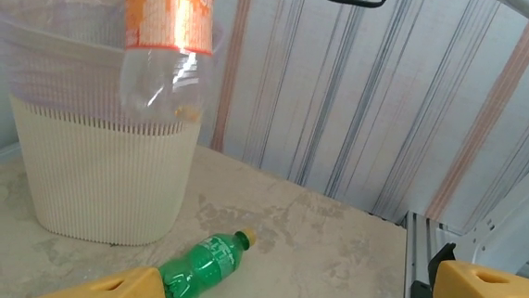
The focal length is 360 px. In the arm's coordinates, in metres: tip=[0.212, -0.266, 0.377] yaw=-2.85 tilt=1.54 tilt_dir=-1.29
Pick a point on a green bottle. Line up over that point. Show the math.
Green bottle: pixel (190, 274)
Going straight down, the gripper lands: below the image
Offset right in the image ≈ -0.062 m
Offset up in the image ≈ 0.260 m
Image right, in the arm's axes = (cos(yaw), sin(yaw)) = (cos(-2.85), sin(-2.85)) = (-0.958, -0.287)
Image up, in the arm's axes = (-sin(yaw), cos(yaw)) = (0.287, -0.958)
Move = offset right * image right + offset up * image up = -0.062 * (-0.958, -0.287) + 0.260 * (0.287, -0.958) = (0.134, -0.231) m
Goal = tip + move = (0.212, -0.266) + (0.134, -0.231) = (0.346, -0.497) m
Distance to move = sqrt(0.134^2 + (-0.231)^2) = 0.267 m
Lined up before the move (within 0.02 m)? 0.267 >= 0.02, so no
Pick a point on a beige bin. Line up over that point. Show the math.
Beige bin: pixel (107, 176)
Going straight down, the gripper lands: below the image
Offset right in the image ≈ -0.192 m
Offset up in the image ≈ 0.321 m
Image right, in the arm's axes = (cos(yaw), sin(yaw)) = (cos(-2.85), sin(-2.85)) = (-0.958, -0.287)
Image up, in the arm's axes = (-sin(yaw), cos(yaw)) = (0.287, -0.958)
Move = offset right * image right + offset up * image up = -0.192 * (-0.958, -0.287) + 0.321 * (0.287, -0.958) = (0.276, -0.252) m
Goal = tip + move = (0.212, -0.266) + (0.276, -0.252) = (0.488, -0.518) m
Distance to move = sqrt(0.276^2 + (-0.252)^2) = 0.374 m
Lined up before the move (within 0.02 m)? 0.374 >= 0.02, so no
